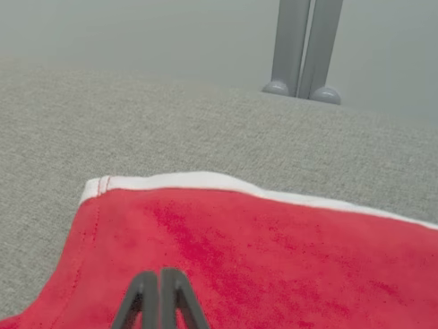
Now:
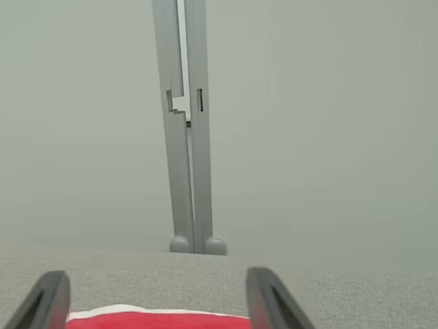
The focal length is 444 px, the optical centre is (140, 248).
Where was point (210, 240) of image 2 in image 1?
[320, 92]
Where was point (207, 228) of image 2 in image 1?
[318, 77]
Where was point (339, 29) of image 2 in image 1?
out of view
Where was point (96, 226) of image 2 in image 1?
[167, 55]
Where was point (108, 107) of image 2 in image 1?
out of view
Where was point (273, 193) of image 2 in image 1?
[435, 29]
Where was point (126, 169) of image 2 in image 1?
out of view
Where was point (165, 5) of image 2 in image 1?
out of view
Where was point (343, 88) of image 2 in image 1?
out of view
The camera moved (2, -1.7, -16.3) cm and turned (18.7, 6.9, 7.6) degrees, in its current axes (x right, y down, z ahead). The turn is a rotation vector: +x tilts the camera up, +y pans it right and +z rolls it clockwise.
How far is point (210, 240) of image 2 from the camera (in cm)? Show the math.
Match in image 1: (320, 92)
Lens distortion: small
Without the rotation = (320, 92) rotated by (-18.7, -6.9, -7.6) degrees = (241, 229)
Parallax in x = 241 - 210 = 31 px
Pixels from centre = 241 - 140 = 101 px
Depth = (focal length * move right - pixels from centre * move ahead) / parallax = (444 * 2 - 101 * (-16.3)) / 31 = (888 - (-1646.3)) / 31 = 2534.3 / 31 = 81.8 cm
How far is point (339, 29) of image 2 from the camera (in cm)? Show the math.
Match in image 1: out of view, so can't triangulate
Estimated depth: about 61.5 cm
